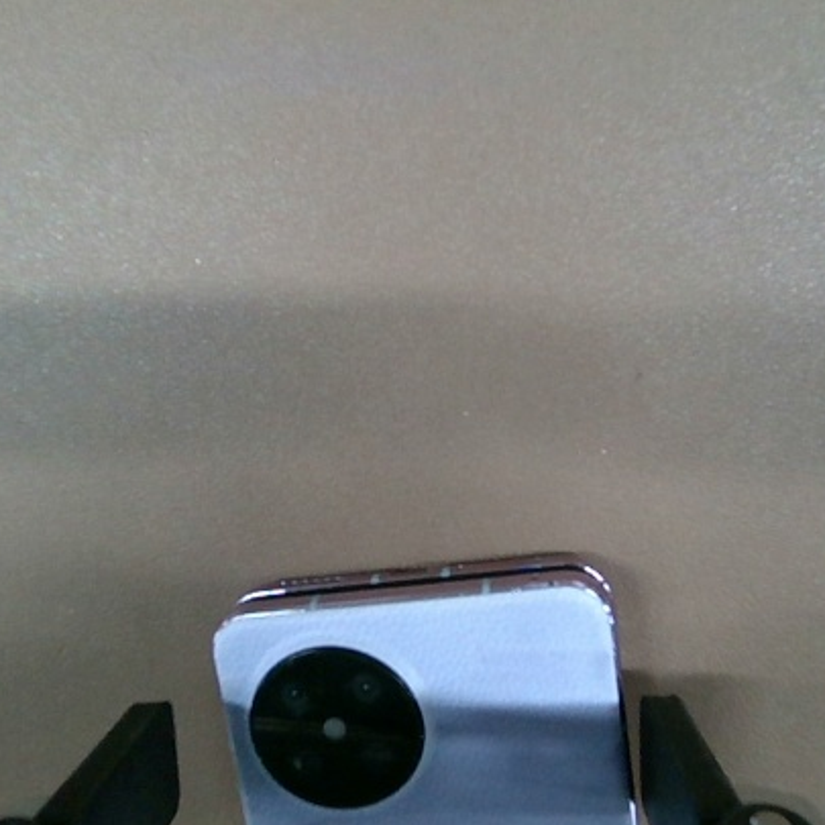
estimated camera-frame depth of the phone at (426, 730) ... 140 millimeters
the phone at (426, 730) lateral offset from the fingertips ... 4 millimeters to the right
